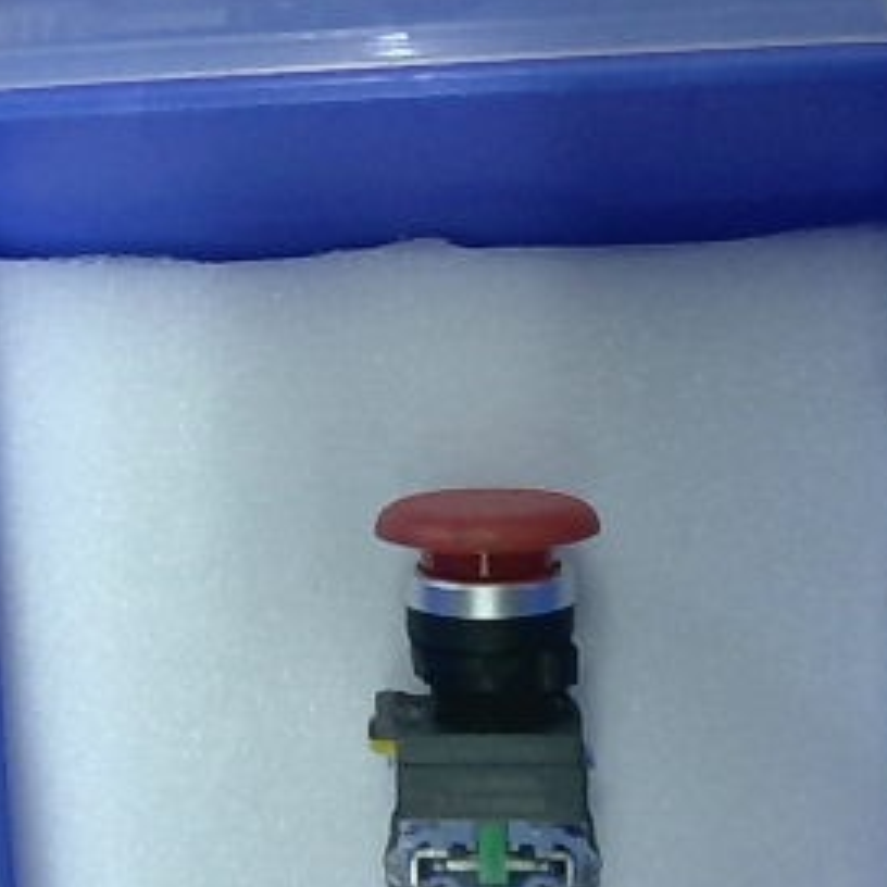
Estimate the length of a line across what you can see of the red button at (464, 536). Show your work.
Physical size ≈ 3.5 cm
Opposite edges: (379, 536), (591, 536)
Size in the image = 591 - 379 = 212 px
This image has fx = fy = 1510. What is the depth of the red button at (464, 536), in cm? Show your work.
Depth = focal length × physical size / size in the image = 1510 × 3.5 / 212 = 24.9 cm
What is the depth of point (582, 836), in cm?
25.5
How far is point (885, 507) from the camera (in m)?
0.273
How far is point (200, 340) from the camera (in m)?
0.278
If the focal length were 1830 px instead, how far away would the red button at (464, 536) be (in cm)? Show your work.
Depth = focal length × physical size / size in the image = 1830 × 3.5 / 212 = 30.2 cm
